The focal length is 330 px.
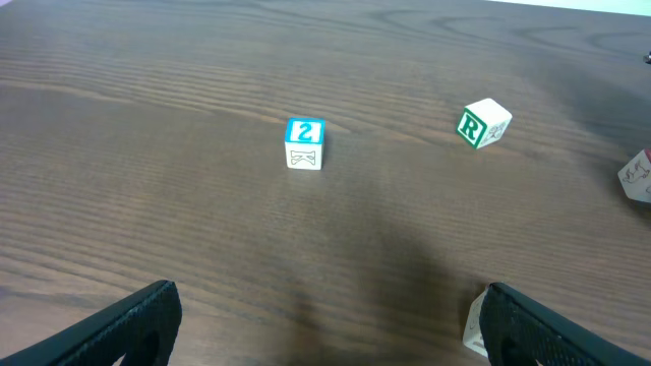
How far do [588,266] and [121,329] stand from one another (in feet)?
0.923

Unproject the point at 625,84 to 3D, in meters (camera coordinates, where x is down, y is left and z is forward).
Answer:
(-0.113, -0.341, 0.375)

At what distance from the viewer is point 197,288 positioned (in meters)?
0.213

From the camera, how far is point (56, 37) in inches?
15.85

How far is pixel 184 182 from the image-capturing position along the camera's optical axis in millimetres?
267

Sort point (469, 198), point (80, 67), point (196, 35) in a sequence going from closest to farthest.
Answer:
point (469, 198) → point (80, 67) → point (196, 35)

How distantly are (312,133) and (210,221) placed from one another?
4.04 inches

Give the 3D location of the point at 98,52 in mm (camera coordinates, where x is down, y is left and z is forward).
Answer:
(-154, 270, 384)

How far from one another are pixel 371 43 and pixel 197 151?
0.848 feet

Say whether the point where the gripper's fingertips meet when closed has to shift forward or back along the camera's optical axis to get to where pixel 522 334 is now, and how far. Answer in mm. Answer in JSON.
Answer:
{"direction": "back", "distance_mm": 19}

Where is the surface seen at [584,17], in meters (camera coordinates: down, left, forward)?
(-0.244, -0.378, 0.482)

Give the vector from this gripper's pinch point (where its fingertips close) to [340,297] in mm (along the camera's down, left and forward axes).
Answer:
(40, -9, 117)

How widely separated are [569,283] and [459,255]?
7.4 cm

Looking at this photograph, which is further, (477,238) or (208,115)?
(208,115)

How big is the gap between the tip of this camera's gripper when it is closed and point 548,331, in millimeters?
54

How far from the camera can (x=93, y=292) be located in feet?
0.685

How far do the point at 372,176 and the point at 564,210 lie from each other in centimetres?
15.4

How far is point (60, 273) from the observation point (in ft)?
0.708

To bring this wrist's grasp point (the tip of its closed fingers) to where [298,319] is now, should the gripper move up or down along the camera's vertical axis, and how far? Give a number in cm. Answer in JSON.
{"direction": "down", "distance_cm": 5.0}

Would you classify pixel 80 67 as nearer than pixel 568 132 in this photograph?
No

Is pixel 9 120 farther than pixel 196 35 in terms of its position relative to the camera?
No

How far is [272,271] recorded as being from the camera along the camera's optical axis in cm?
22.2

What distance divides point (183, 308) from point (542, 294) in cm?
23.3

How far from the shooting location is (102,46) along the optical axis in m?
0.392

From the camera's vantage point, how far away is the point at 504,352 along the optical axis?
8.4 centimetres

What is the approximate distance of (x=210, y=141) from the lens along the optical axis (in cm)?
29.7

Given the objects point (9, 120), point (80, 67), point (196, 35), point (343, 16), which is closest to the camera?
point (9, 120)
